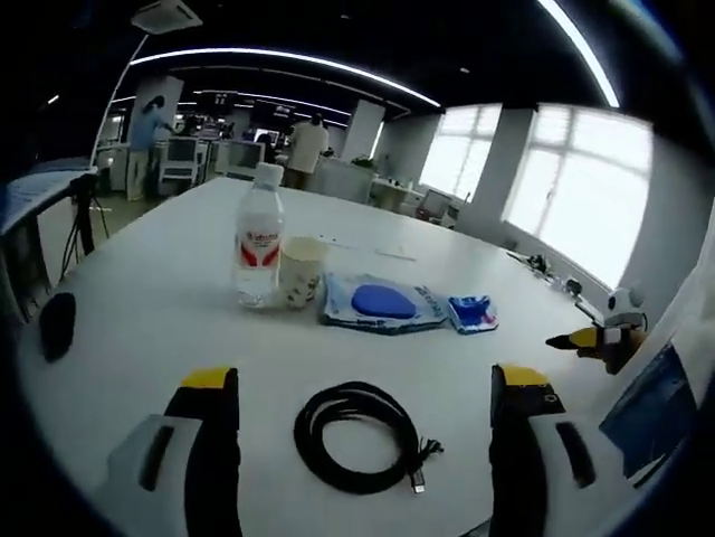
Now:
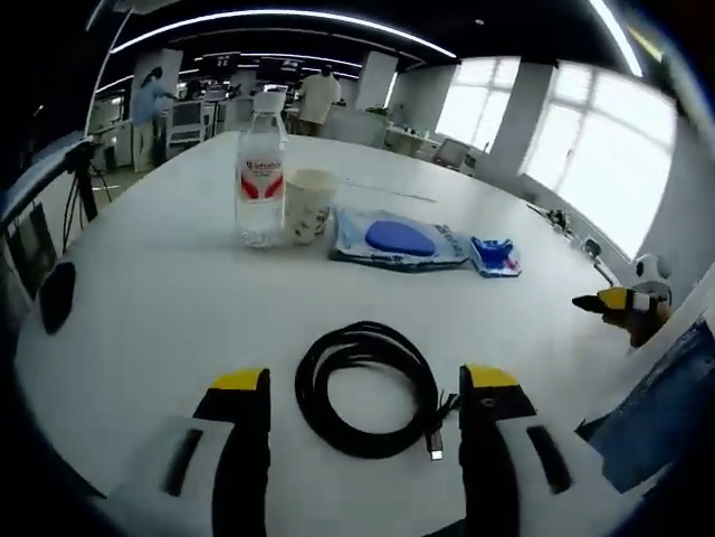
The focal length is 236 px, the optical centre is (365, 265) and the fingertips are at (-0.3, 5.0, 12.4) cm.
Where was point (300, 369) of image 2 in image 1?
[298, 420]
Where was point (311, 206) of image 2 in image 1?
[303, 275]
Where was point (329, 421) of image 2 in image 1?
[324, 463]
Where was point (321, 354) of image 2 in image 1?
[316, 408]
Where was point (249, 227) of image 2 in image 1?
[246, 290]
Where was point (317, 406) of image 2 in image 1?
[314, 451]
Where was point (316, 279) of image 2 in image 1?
[307, 342]
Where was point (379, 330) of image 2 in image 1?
[366, 389]
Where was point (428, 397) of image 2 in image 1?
[409, 442]
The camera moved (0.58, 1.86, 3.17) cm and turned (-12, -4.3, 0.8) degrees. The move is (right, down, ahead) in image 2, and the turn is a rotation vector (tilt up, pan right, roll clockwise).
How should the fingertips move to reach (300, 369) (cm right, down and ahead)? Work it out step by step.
In image 1: (298, 420)
Lens distortion: too large to triangulate
Estimated depth ≈ 15.7 cm
Right of the camera ≈ -4.7 cm
Down from the camera ≈ 7.6 cm
From the fingertips = (right, down, depth) − fingertips = (-4.7, 7.6, 15.7) − (-0.3, 5.0, 12.4) = (-4.4, 2.6, 3.3) cm
Would the fingertips close on that exact spot? no
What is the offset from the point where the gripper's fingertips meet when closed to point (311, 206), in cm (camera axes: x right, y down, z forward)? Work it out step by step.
In image 1: (303, 275)
Lens distortion: too large to triangulate
Estimated depth ≈ 24.7 cm
Right of the camera ≈ -5.9 cm
Down from the camera ≈ -6.4 cm
From the fingertips = (right, down, depth) − fingertips = (-5.9, -6.4, 24.7) − (-0.3, 5.0, 12.4) = (-5.6, -11.4, 12.3) cm
Would the fingertips close on that exact spot? no
